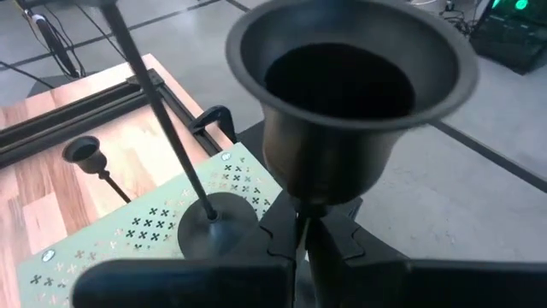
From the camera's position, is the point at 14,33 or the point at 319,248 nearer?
the point at 319,248

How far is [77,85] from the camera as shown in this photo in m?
0.556

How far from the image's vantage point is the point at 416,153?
135.2cm

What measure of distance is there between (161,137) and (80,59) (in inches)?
79.02

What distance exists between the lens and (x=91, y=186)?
42.2 centimetres

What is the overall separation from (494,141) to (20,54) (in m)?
3.127

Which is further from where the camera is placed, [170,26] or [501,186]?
[170,26]

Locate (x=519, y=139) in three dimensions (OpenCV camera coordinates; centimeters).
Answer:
(125.6, -8.2, 142.0)

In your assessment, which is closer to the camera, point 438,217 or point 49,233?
point 49,233

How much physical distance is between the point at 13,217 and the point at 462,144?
1.646 metres

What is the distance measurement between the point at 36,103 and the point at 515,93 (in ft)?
7.260

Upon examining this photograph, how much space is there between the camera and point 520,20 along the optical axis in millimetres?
1730

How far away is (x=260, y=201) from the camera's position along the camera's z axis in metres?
0.241

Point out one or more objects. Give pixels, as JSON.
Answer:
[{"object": "black candle stick holder", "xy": [350, 95]}]

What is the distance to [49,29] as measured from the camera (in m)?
1.057

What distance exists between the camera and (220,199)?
232mm

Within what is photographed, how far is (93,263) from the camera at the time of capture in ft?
0.706

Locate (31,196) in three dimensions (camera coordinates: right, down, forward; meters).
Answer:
(-0.367, 0.061, 0.415)
